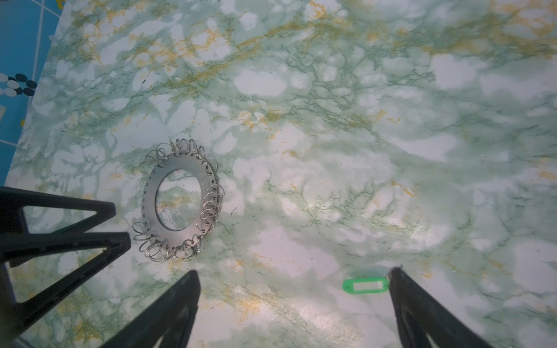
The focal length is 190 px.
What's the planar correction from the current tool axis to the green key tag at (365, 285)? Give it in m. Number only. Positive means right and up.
(0.078, -0.106)

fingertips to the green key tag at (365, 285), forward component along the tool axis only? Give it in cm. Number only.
7.2

